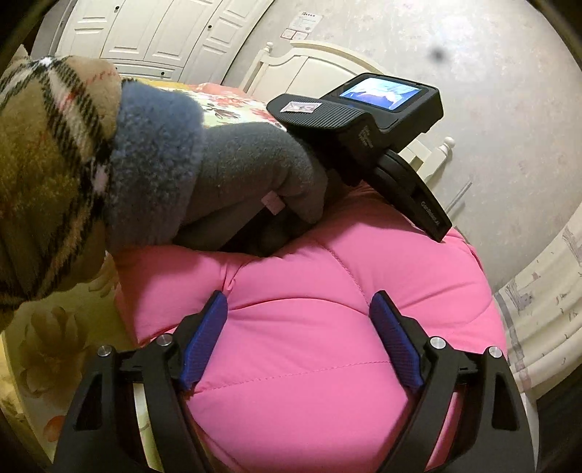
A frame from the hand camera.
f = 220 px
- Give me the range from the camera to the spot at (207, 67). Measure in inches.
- 56.0 inches
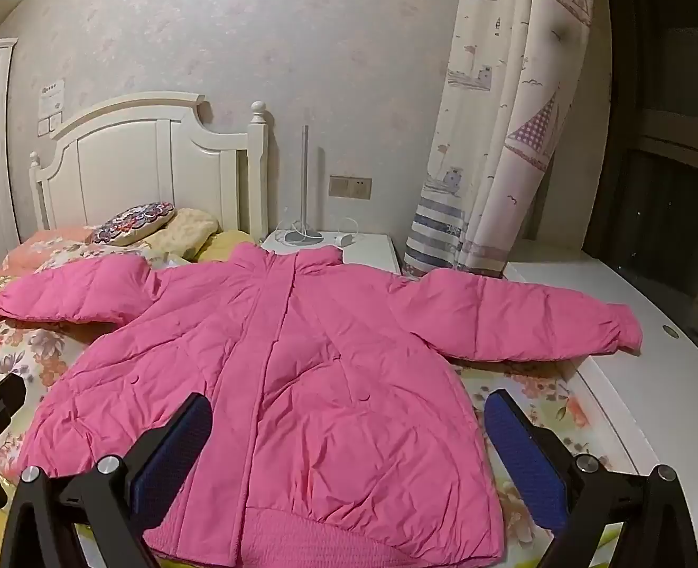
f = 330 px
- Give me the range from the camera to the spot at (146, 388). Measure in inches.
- 13.5 inches
